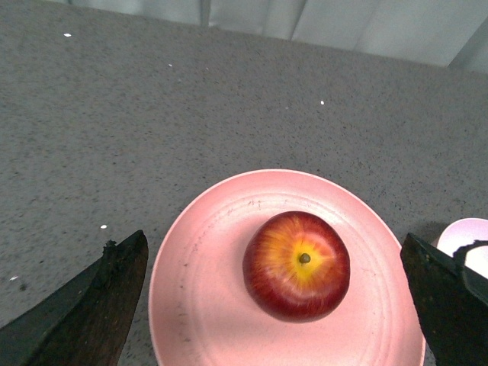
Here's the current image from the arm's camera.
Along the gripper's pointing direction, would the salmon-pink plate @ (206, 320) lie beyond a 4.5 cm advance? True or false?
True.
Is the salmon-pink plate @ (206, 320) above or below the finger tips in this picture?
The salmon-pink plate @ (206, 320) appears below the finger tips in the picture.
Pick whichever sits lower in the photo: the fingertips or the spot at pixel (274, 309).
In the photo, the spot at pixel (274, 309) appears lower than the fingertips.
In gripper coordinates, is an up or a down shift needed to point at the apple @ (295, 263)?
To aim directly at the apple @ (295, 263), the end effector must shift, in its own frame, down.
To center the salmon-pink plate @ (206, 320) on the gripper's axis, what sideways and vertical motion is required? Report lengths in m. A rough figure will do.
It's 0.04 m to the left and 0.15 m down in the gripper's frame.
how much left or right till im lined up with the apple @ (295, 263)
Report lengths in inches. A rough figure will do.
Close to 1 in to the right.
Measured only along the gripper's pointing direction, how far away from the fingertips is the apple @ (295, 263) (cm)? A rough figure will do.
Looks like 8 cm.
